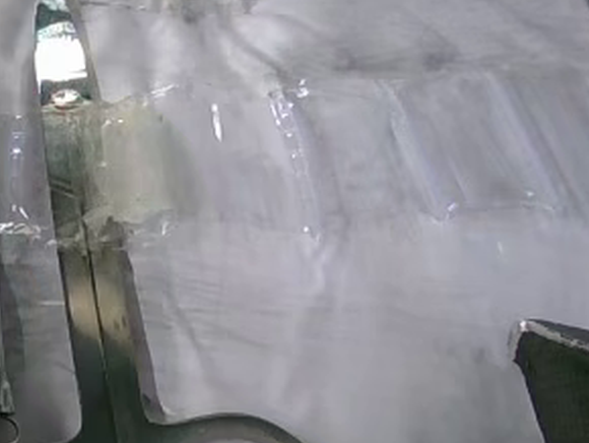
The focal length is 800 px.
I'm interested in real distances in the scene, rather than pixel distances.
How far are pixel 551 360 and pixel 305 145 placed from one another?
5.1 centimetres

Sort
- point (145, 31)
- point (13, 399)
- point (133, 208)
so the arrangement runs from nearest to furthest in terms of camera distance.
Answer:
1. point (13, 399)
2. point (133, 208)
3. point (145, 31)

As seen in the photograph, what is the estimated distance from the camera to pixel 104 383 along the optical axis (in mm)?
96

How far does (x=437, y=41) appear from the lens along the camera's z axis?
0.155 metres

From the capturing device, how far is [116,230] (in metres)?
0.112

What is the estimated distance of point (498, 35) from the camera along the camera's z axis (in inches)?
6.21

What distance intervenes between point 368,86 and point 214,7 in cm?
3.9

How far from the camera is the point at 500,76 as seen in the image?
14.6cm

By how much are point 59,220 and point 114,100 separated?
0.028 m

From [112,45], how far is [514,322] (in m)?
0.085

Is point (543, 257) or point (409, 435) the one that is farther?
point (543, 257)

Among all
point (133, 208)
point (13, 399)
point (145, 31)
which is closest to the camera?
point (13, 399)

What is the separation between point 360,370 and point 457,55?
72 mm

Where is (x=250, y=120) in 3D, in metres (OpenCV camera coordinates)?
(-0.007, -0.016, 0.131)

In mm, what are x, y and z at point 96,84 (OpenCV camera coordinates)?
(-34, -23, 136)

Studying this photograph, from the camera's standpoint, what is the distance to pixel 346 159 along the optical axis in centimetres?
12.7

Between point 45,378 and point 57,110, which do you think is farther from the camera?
point 57,110

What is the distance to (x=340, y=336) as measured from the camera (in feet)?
0.349

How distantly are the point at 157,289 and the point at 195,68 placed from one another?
52 mm

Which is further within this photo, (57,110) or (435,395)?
(57,110)

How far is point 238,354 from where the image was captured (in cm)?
10.3

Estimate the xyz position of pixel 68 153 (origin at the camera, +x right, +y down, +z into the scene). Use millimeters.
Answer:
(-35, -11, 122)

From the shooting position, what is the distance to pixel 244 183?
0.400ft
